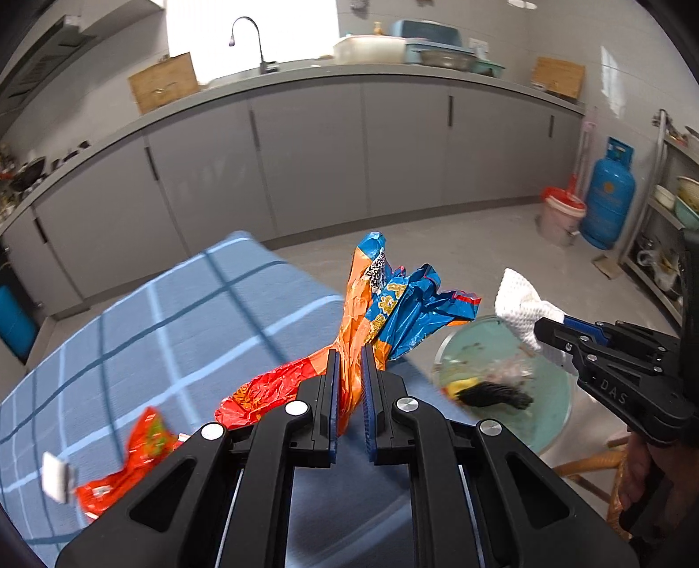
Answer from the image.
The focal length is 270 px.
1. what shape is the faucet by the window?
it's a tall, curved arch that bends over at the top.
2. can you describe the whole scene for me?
a black gripper is holding up a crumpled, shiny orange and blue wrapper over a table with a blue checked cloth. another gripper on the right is holding something white and crumpled above a round greenish container with rubbish in it. behind them is a kitchen with grey cabinets, a long counter, a blue gas cylinder and a metal shelf.
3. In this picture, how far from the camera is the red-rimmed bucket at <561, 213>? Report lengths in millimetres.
1013 millimeters
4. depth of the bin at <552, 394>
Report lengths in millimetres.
308 millimeters
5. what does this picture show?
two black grippers handling trash in a kitchen, one with a colorful wrapper and the other with something white and crumpled.
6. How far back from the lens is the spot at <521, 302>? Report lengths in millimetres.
170 millimeters
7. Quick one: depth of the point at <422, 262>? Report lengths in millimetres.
1107 millimeters
